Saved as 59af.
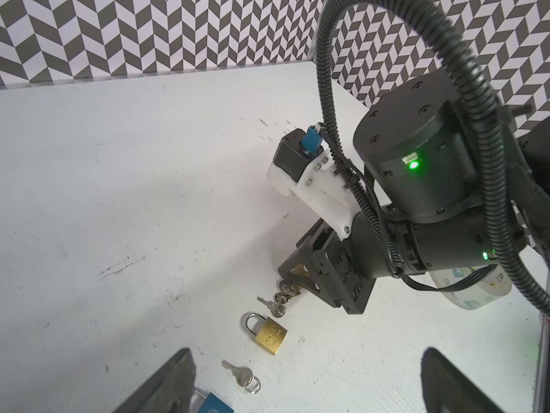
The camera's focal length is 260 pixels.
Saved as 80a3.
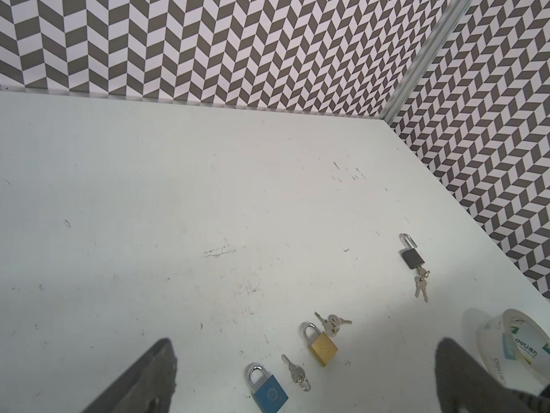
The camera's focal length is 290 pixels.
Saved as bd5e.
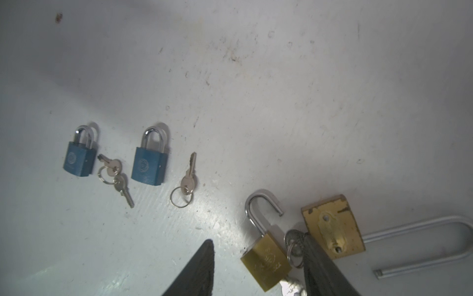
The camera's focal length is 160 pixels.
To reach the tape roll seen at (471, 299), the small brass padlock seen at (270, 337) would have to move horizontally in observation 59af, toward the right.
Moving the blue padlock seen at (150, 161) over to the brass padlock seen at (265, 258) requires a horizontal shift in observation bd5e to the right.
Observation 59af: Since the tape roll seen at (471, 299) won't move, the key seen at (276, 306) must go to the right in the image to meet it.
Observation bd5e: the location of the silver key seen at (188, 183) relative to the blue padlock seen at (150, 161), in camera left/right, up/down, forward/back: 30 mm to the right, 15 mm down and 1 mm back
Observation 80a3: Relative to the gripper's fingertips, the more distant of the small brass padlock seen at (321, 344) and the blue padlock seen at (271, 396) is the small brass padlock.
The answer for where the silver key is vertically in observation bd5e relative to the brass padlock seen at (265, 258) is up.
